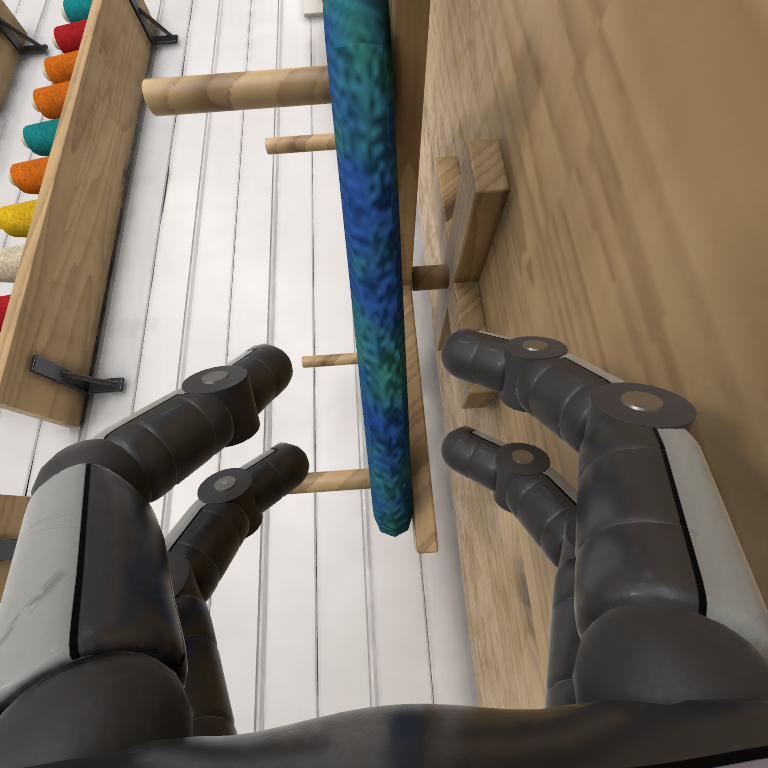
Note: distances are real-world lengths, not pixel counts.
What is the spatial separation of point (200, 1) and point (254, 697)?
1328 millimetres

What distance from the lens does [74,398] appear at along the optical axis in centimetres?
57.2

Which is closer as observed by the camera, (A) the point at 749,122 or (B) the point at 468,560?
(A) the point at 749,122

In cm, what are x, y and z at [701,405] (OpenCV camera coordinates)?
(7.9, 0.5, 10.0)

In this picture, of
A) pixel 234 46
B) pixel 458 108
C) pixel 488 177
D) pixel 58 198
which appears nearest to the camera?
pixel 488 177

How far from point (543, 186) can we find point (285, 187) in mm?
646

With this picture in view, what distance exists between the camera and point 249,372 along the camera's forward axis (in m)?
0.108

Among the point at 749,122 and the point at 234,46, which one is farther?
the point at 234,46

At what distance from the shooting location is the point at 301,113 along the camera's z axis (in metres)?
0.777

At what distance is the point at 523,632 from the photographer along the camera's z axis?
0.854 feet

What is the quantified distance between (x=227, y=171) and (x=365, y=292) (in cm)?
70.4

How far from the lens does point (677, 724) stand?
0.031 meters

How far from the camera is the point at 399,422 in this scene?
22.0cm

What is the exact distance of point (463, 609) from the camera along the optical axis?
1.611 feet

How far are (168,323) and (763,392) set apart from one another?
699 mm

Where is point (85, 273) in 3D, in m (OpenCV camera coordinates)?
(-0.455, -0.168, 0.611)

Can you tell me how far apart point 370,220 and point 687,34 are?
0.111 m

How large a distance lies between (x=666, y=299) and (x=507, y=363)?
4.7cm

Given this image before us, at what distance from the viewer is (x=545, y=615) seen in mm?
218

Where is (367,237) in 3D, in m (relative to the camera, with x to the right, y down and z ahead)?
(-0.007, -0.065, 0.177)

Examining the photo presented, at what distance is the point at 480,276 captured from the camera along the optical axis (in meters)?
0.304

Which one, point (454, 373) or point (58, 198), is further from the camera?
point (58, 198)

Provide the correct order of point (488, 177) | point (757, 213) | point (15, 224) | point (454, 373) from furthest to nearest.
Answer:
point (15, 224) → point (488, 177) → point (454, 373) → point (757, 213)
